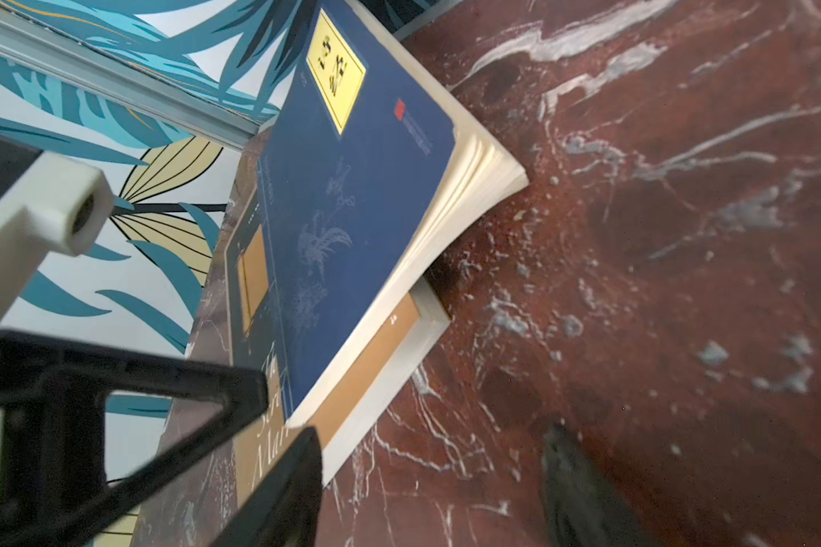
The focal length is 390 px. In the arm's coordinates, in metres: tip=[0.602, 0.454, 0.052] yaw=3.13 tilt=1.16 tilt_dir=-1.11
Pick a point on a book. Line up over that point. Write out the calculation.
Book: at (379, 167)
Spot straight below the gripper: (495, 446)
Gap right in the image ≈ -0.018 m
Gap up in the image ≈ 0.083 m
Image right, in the arm's axes = (cos(yaw), sin(yaw)) = (cos(3.13), sin(3.13)) = (-1.000, 0.012)
Image up, in the arm's axes = (-sin(yaw), cos(yaw)) = (-0.012, -1.000)
Move = gap right × image right + gap up × image up = -0.018 × (-1.000, 0.012) + 0.083 × (-0.012, -1.000) = (0.017, -0.083) m
New position = tip + move = (0.602, 0.454) + (0.017, -0.083) = (0.619, 0.371) m
Distance to move = √(0.017² + (-0.083)²) = 0.085 m
Lined up to begin with (within 0.02 m)? 0.085 ≥ 0.02, so no
